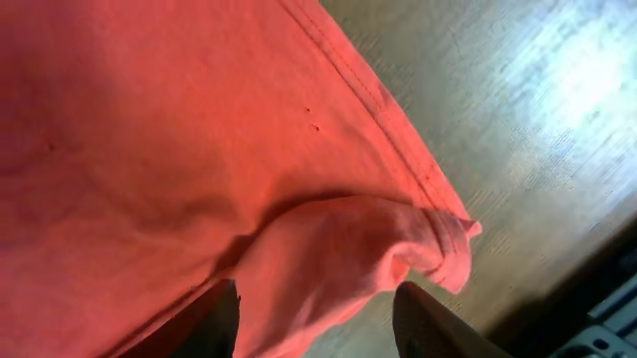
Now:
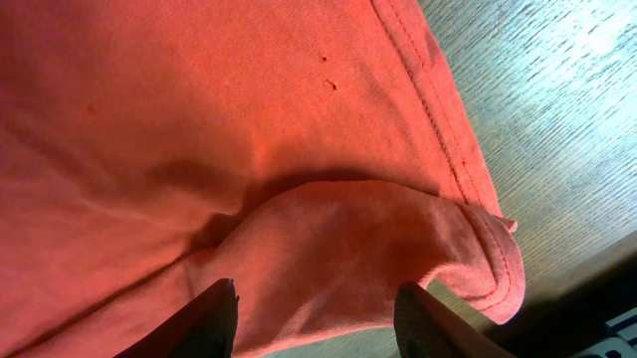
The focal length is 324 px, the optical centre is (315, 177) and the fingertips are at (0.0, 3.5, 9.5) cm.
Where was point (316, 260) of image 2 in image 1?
[312, 261]
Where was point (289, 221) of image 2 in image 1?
[290, 233]
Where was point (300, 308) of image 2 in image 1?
[304, 303]
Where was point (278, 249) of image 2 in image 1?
[284, 257]
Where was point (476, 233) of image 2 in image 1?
[432, 225]
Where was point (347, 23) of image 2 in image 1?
[321, 84]
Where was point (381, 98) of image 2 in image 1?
[354, 134]
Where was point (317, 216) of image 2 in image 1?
[310, 227]
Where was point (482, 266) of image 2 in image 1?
[431, 245]
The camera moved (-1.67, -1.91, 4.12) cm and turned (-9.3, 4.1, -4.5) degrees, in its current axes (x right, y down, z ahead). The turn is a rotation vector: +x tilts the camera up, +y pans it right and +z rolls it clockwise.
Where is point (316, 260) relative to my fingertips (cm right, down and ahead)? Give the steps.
In image 1: (312, 261)
Lens distortion: small
Without the rotation = (312, 261) rotated by (9.3, -4.1, 4.5) degrees = (285, 206)
Shift in y = 206 - 260 = -54 px
Pixels from centre = 206 - 177 = 29 px
Depth = (focal length × move down - pixels from centre × move ahead) / shift = (324 × (-1.91) - 29 × 4.12) / (-54) = (-618.84 - 119.48) / (-54) = -738.32 / (-54) = 13.7 cm
Right of the camera = (x - centre x) × depth / focal length = (316 - 315) × 13.7 / 324 = 0.0 cm
Down from the camera = (y - centre y) × depth / focal length = (260 - 177) × 13.7 / 324 = 3.5 cm
From the fingertips = (right, down, depth) - fingertips = (0.0, 3.5, 13.7) - (0.0, 3.5, 9.5) = (0.0, 0.0, 4.2) cm
Between the fingers? no
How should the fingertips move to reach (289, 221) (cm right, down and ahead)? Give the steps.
In image 1: (290, 233)
Lens distortion: small
Without the rotation = (290, 233) rotated by (9.3, -4.1, 4.5) degrees = (265, 177)
Shift in y = 177 - 221 = -44 px
Pixels from centre = 177 - 177 = 0 px
Depth = (focal length × move down - pixels from centre × move ahead) / shift = (324 × (-1.91) - 0 × 4.12) / (-44) = (-618.84 - 0) / (-44) = -618.84 / (-44) = 14.1 cm
Right of the camera = (x - centre x) × depth / focal length = (289 - 315) × 14.1 / 324 = -1.1 cm
Down from the camera = (y - centre y) × depth / focal length = (221 - 177) × 14.1 / 324 = 1.9 cm
From the fingertips = (right, down, depth) - fingertips = (-1.1, 1.9, 14.1) - (0.0, 3.5, 9.5) = (-1.1, -1.6, 4.6) cm
Between the fingers? no
